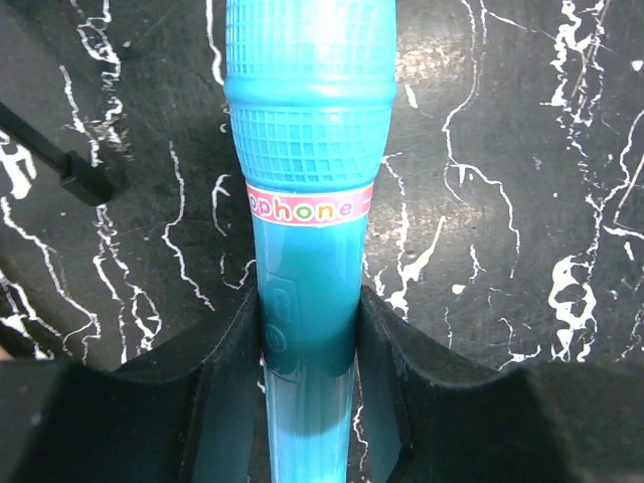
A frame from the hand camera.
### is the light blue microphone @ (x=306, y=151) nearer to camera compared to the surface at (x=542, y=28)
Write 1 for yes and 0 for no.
1

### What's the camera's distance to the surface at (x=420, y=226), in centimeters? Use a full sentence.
The camera sees the surface at (x=420, y=226) at a depth of 18.6 cm.

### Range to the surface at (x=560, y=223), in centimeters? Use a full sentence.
The range from the camera to the surface at (x=560, y=223) is 19.2 cm.

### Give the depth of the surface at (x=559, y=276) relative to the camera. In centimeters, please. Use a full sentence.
The surface at (x=559, y=276) lies at roughly 20.0 cm from the camera.

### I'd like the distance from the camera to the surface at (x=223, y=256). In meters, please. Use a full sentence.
In this image, the depth of the surface at (x=223, y=256) is roughly 0.182 m.

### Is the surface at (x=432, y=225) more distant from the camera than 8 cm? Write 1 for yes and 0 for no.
1

